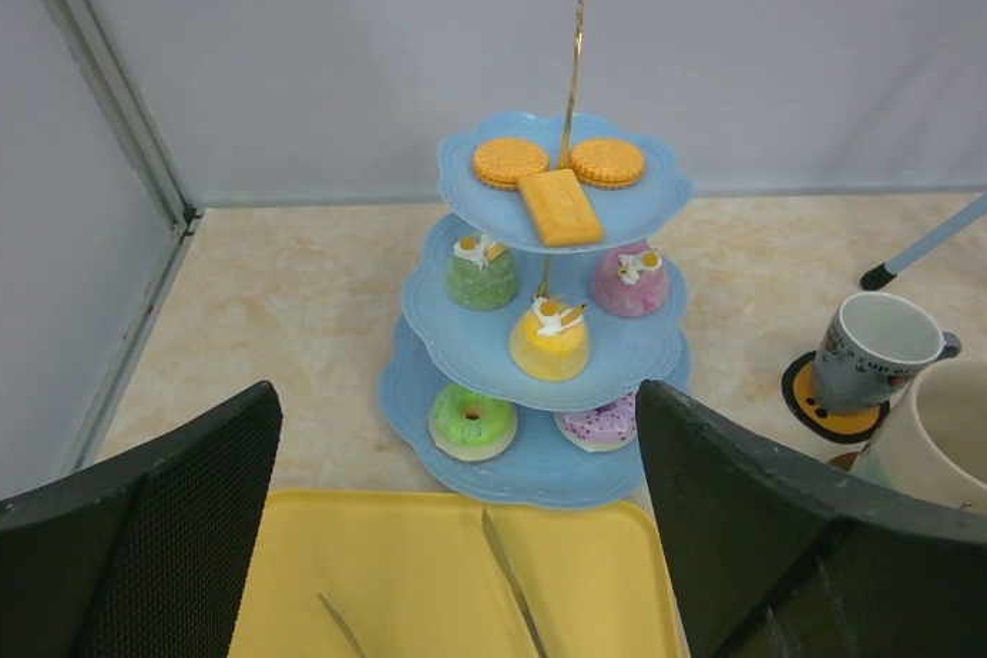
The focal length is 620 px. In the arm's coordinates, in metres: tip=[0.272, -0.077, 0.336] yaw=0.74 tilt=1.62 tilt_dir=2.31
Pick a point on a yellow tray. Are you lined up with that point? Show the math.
Yellow tray: pixel (386, 550)
Where the gripper would land if it went straight down: below the image
Offset right in the image ~ -0.062 m
Offset up in the image ~ 0.091 m
Image right, in the arm's axes = (cos(yaw), sin(yaw)) = (cos(0.74), sin(0.74)) = (0.738, 0.674)
Image up, in the arm's axes = (-sin(yaw), cos(yaw)) = (-0.674, 0.738)
Move = offset right * image right + offset up * image up = -0.062 * (0.738, 0.674) + 0.091 * (-0.674, 0.738) = (-0.107, 0.025) m
New position = tip + move = (0.272, -0.077) + (-0.107, 0.025) = (0.165, -0.052) m
Distance to move = sqrt((-0.107)**2 + 0.025**2) = 0.110 m
Lined up (within 0.02 m)? 0.110 >= 0.02, so no
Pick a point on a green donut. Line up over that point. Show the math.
Green donut: pixel (474, 419)
Where the gripper would land if it went straight down: below the image
Offset right in the image ~ 0.003 m
Offset up in the image ~ 0.179 m
Image right, in the arm's axes = (cos(yaw), sin(yaw)) = (cos(0.74), sin(0.74)) = (0.738, 0.674)
Image up, in the arm's axes = (-sin(yaw), cos(yaw)) = (-0.674, 0.738)
Move = offset right * image right + offset up * image up = 0.003 * (0.738, 0.674) + 0.179 * (-0.674, 0.738) = (-0.118, 0.134) m
New position = tip + move = (0.272, -0.077) + (-0.118, 0.134) = (0.154, 0.057) m
Distance to move = sqrt((-0.118)**2 + 0.134**2) = 0.179 m
Already lined up (within 0.02 m)? 0.179 >= 0.02, so no
